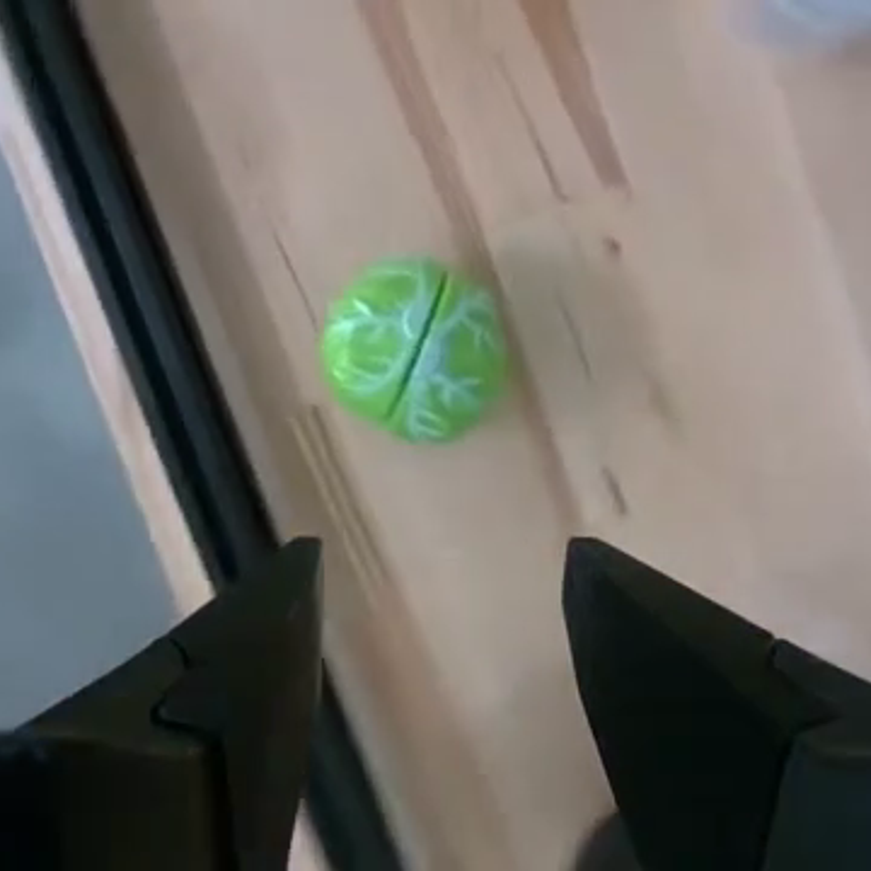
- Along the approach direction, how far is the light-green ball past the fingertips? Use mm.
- 104 mm
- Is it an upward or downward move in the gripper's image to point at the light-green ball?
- Up
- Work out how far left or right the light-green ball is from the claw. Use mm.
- Left 4 mm
